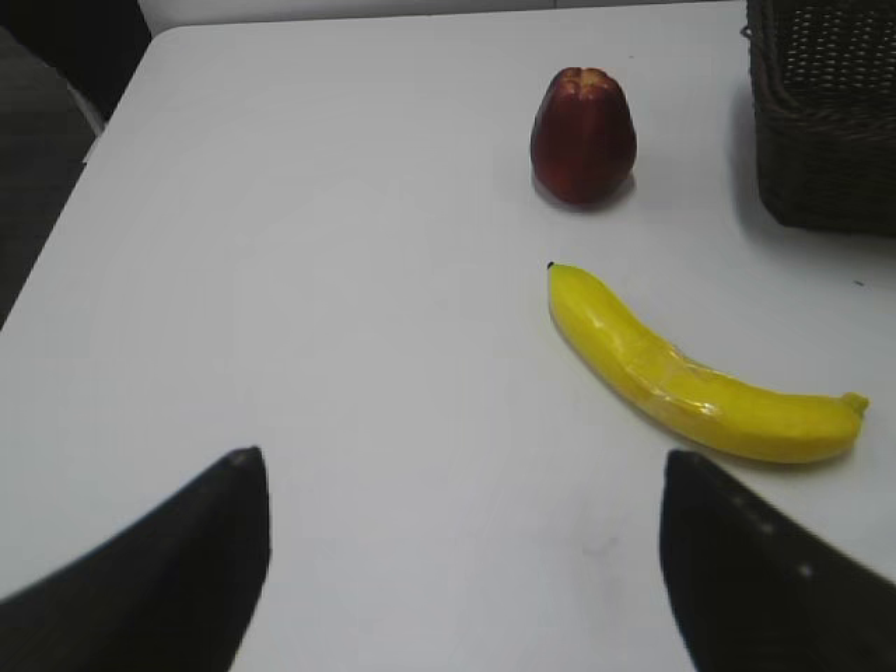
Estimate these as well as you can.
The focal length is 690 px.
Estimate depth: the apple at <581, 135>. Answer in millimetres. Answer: 460 mm
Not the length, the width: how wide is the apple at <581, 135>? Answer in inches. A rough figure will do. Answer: 3 in
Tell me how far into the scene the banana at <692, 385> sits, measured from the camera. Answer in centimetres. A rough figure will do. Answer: 36 cm
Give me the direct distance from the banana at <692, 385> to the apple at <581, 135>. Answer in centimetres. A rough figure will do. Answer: 19 cm
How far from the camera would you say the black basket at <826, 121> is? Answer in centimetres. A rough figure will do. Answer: 40 cm
